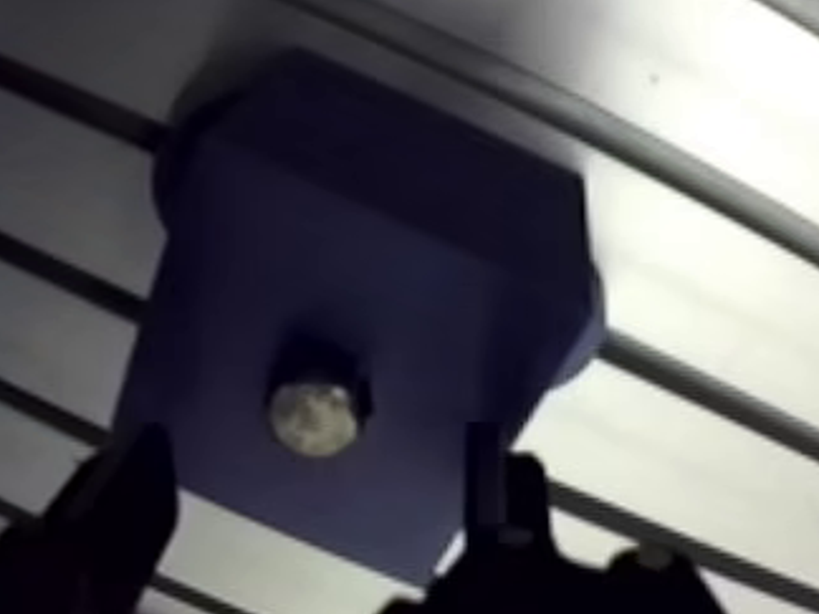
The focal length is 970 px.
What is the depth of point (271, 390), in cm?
17.3
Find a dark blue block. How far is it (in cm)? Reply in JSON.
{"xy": [377, 236], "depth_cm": 16.3}
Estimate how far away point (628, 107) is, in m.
0.217
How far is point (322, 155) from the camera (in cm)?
16.9
